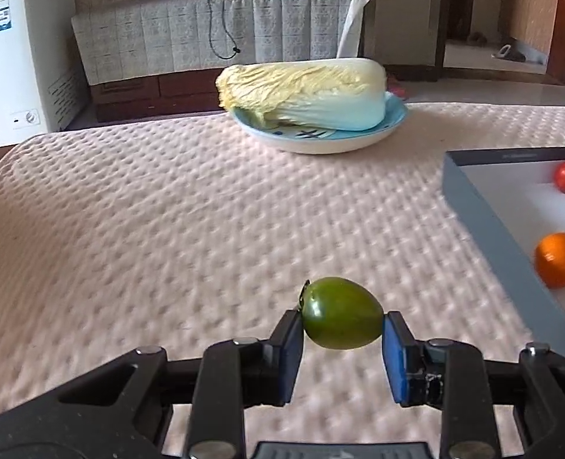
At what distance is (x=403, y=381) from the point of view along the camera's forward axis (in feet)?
0.345

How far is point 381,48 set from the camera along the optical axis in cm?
205.4

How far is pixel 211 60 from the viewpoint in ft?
5.548

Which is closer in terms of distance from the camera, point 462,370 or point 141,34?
point 462,370

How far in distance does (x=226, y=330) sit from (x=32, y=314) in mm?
153

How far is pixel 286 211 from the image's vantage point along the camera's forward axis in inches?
14.98

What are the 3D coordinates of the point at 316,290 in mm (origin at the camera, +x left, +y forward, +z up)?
(-12, 155, -21)

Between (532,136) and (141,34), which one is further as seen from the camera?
(141,34)

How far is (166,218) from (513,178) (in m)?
0.327

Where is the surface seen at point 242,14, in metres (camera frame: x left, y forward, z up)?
(0.178, 1.582, 0.836)

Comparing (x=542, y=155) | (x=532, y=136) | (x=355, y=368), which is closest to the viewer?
(x=355, y=368)

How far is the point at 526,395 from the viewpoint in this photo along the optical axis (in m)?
0.081

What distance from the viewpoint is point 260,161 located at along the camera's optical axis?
45.7 centimetres

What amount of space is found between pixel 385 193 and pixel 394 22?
1920 millimetres

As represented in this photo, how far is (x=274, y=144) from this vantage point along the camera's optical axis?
0.453 metres

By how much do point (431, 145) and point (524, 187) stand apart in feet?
0.414

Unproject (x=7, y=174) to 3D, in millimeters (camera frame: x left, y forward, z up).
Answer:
(349, 471, 65)

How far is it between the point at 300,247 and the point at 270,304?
65 millimetres

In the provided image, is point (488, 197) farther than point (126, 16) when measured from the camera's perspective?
No

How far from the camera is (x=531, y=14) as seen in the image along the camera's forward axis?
2.574 meters

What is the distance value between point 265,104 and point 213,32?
1331 mm

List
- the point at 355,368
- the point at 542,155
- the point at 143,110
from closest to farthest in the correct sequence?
the point at 355,368 → the point at 542,155 → the point at 143,110

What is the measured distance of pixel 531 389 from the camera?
0.244 feet
